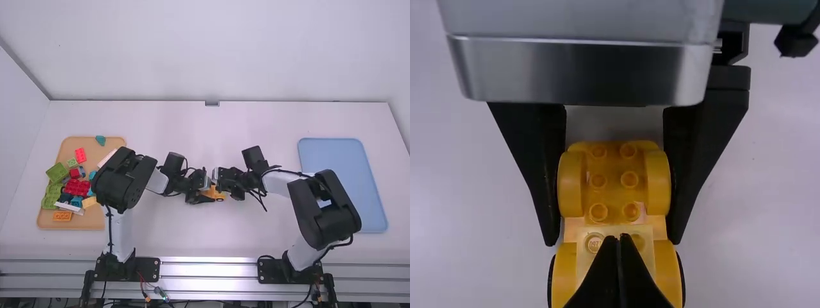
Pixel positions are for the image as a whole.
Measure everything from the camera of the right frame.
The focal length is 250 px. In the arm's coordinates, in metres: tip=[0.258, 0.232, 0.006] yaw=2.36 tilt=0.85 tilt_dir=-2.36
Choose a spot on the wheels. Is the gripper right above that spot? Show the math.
Wheels: at (682, 282)
Going straight down, the gripper lands at: (616, 253)
Error right in the image: about 0.030 m
Error up in the image: about -0.014 m
Image right, in the arm's axes = (cos(yaw), sin(yaw)) = (cos(2.36), sin(2.36)) = (-0.710, 0.704)
Image up, in the arm's axes = (-sin(yaw), cos(yaw)) = (-0.704, -0.710)
Move = error right * image right + error up * image up = 0.030 * (-0.710, 0.704) + (-0.014) * (-0.704, -0.710) = (-0.011, 0.031) m
Goal = tip + move = (0.258, 0.232) + (-0.011, 0.031) = (0.247, 0.263) m
Distance to move = sqrt((-0.011)^2 + 0.031^2) = 0.033 m
Lined up (within 0.02 m)? 0.033 >= 0.02, so no
